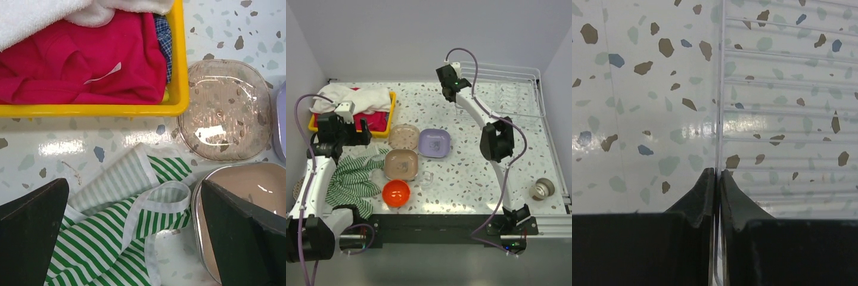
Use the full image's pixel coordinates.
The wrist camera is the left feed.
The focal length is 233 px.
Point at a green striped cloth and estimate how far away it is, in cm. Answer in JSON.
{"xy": [107, 238], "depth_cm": 24.8}
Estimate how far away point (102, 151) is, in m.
0.306
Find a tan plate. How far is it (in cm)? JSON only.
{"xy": [223, 110], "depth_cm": 34.1}
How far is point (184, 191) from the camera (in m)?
0.298
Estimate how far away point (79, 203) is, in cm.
27.6
